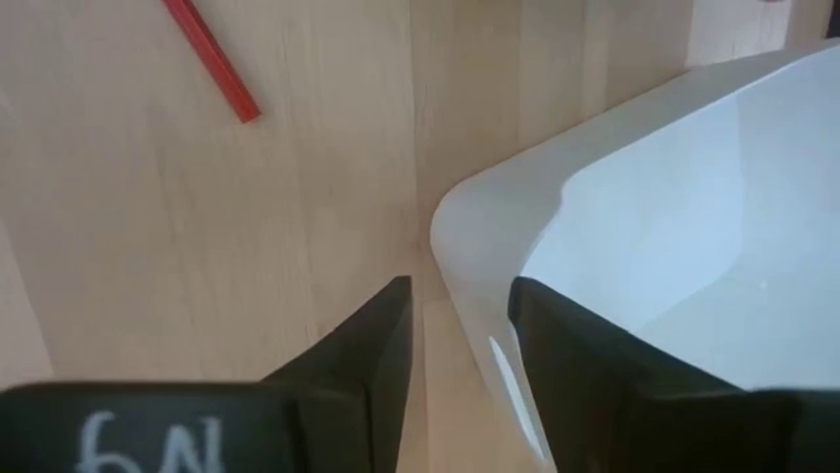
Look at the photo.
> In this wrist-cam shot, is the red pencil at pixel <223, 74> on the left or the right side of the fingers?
left
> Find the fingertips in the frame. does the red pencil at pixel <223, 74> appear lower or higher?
higher
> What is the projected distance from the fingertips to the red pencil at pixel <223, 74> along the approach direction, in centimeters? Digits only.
4.9
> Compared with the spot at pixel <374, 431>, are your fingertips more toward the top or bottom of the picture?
top
